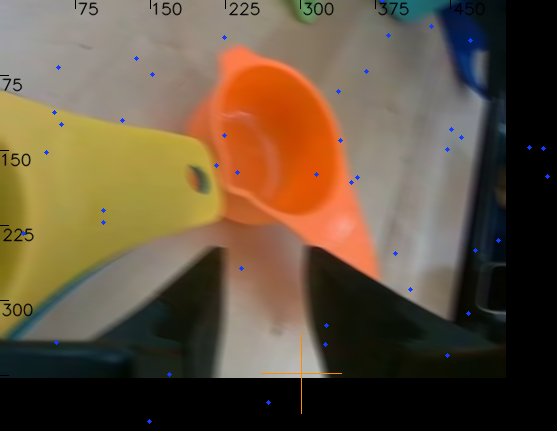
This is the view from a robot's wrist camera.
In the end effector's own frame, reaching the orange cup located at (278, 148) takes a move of 0.6 inches right, 0.3 inches up and 4.1 inches forward.
